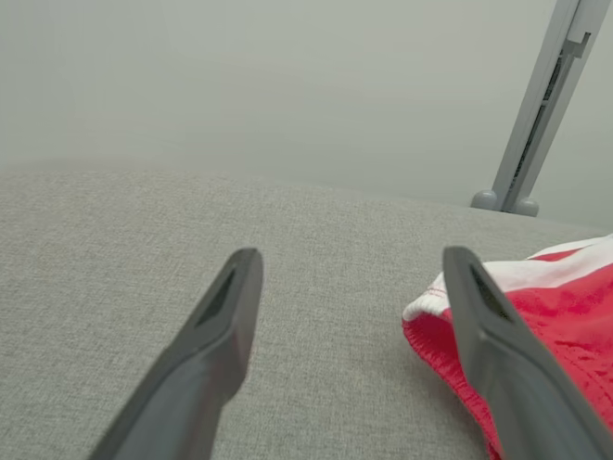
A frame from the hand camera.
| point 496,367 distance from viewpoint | 7.3 centimeters |
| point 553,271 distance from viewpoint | 26.7 centimeters |
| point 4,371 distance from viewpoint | 22.0 centimeters |
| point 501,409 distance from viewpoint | 7.1 centimeters |
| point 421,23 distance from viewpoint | 59.4 centimeters |
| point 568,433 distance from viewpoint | 5.9 centimeters |
